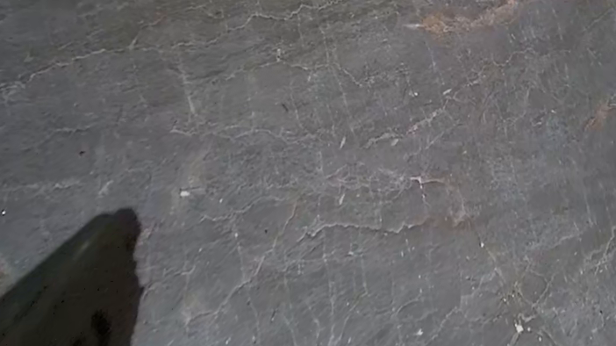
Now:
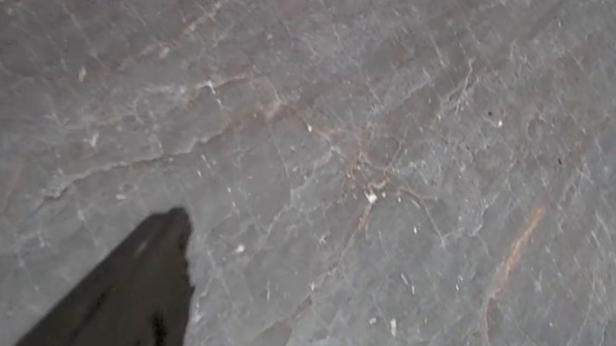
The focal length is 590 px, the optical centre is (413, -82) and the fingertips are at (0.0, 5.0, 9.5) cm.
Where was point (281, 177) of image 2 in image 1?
[456, 280]
